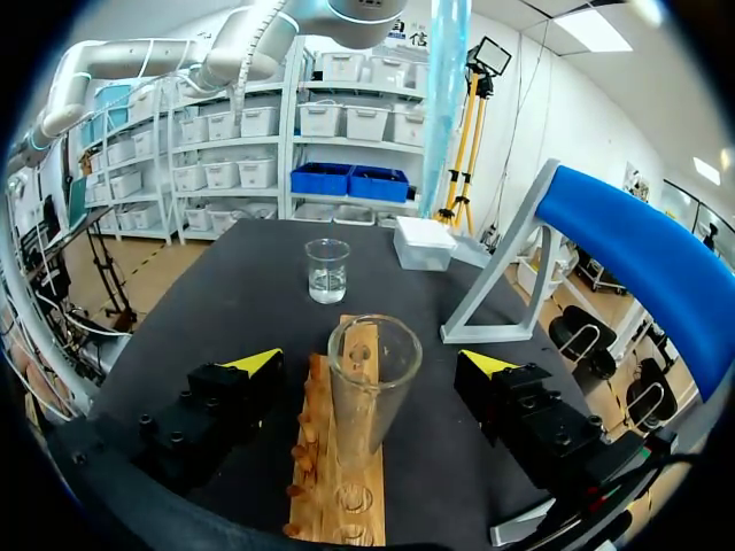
### From the camera's point of view, is the surface at <550, 364> more than 0.1 m away? Yes or no?
yes

### Tell me how far it is between the surface at <210, 359> and the surface at <501, 191>. Answer in m.
My estimate is 2.61 m.

### which one closer to camera, the surface at <176, 269> or the surface at <501, 191>?
The surface at <176, 269> is closer to the camera.

### What's the distance from my viewpoint to the surface at <358, 93>? Answer in m.
About 1.58 m from the camera.

### Out of the surface at <210, 359> and the surface at <479, 177>, which one is the farther away?
The surface at <479, 177> sits farther back.

